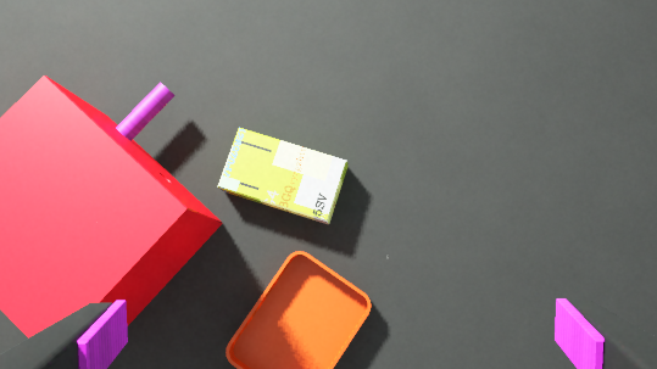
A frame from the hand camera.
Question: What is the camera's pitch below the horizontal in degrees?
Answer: 81

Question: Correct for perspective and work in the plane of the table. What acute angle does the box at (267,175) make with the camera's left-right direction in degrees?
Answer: 18

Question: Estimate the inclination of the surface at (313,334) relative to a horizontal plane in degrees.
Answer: 0

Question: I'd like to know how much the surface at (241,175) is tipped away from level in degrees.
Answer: 0

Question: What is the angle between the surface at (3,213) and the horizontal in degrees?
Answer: 0

